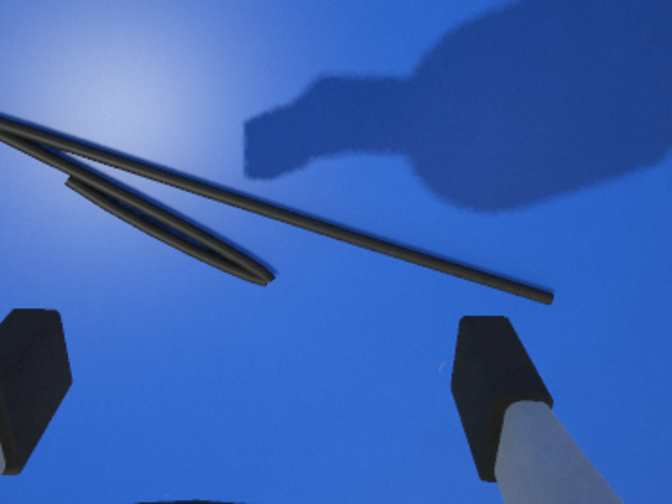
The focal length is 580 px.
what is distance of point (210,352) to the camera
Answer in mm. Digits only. 235
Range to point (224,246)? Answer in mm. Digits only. 211
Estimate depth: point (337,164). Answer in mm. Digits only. 201
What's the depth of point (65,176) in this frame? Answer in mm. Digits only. 203
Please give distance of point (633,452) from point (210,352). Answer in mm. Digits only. 182
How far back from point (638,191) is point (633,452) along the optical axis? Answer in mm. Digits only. 51
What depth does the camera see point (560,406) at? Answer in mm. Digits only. 246
